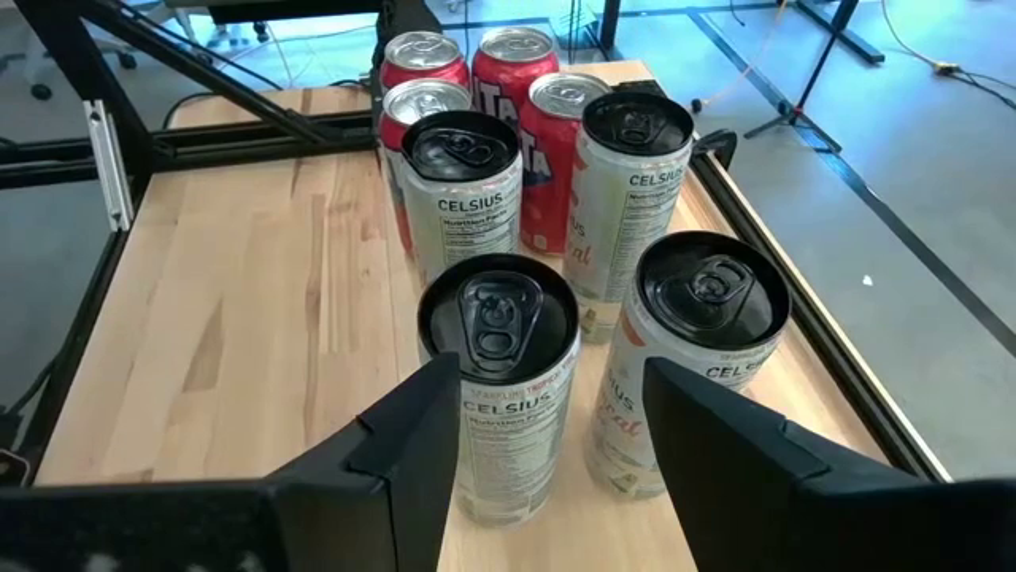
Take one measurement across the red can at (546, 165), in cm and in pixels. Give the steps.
Physical size ~ 12.0 cm
Opposite edges: (525, 241), (573, 74)
Size in pixels = sqrt((573 - 525)**2 + (241 - 74)**2) = 174 px
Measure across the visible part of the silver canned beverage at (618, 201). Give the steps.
Physical size ~ 15.5 cm
Opposite edges: (582, 336), (647, 94)
Size in pixels = sqrt((647 - 582)**2 + (336 - 94)**2) = 251 px
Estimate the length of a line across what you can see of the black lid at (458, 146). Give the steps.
Physical size ~ 5.3 cm
Opposite edges: (402, 146), (518, 146)
Size in pixels = 518 - 402 = 116 px
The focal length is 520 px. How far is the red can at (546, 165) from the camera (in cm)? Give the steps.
Depth = focal length * physical size / size in pixels = 520 * 12.0 / 174 = 35.9 cm
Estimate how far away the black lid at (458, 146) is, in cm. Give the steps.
Depth = focal length * physical size / size in pixels = 520 * 5.3 / 116 = 23.8 cm
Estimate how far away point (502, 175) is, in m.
0.227
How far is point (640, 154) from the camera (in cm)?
23.4
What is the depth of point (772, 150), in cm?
218.9
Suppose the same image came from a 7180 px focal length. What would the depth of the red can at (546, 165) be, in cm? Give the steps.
Depth = focal length * physical size / size in pixels = 7180 * 12.0 / 174 = 495.2 cm
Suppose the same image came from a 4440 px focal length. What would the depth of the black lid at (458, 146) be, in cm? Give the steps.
Depth = focal length * physical size / size in pixels = 4440 * 5.3 / 116 = 202.9 cm
